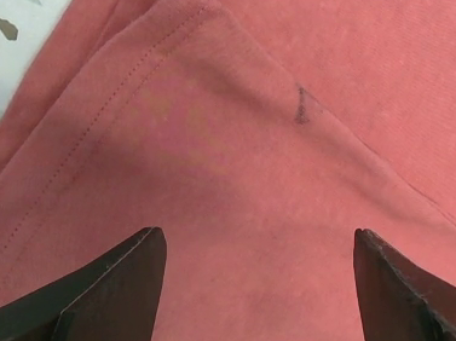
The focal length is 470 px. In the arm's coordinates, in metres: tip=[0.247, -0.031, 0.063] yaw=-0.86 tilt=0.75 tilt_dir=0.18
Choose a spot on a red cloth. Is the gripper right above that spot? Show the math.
Red cloth: at (298, 56)
Going straight down, the gripper lands at: (205, 192)
Offset right in the image ~ 0.043 m
Offset up in the image ~ 0.056 m
Image right, in the arm's axes = (cos(yaw), sin(yaw)) = (cos(-0.86), sin(-0.86)) = (0.652, -0.758)
Image up, in the arm's axes = (-sin(yaw), cos(yaw)) = (0.758, 0.652)
Move = offset right * image right + offset up * image up = 0.043 * (0.652, -0.758) + 0.056 * (0.758, 0.652) = (0.070, 0.004) m
Goal = tip + move = (0.247, -0.031) + (0.070, 0.004) = (0.317, -0.027) m
Distance to move = sqrt(0.070**2 + 0.004**2) = 0.070 m
Lined up (within 0.02 m)? 0.070 >= 0.02, so no
